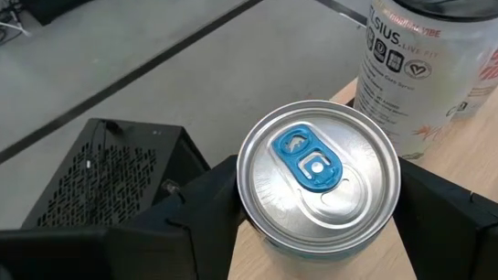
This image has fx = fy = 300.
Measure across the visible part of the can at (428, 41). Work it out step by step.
Real span ≈ 5.3 cm
Edges: (371, 5), (477, 72)
Apparent span = √((477 - 371)² + (72 - 5)²) = 125 px
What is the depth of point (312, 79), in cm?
149.1
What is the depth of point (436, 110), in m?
0.141
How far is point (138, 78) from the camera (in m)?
1.593
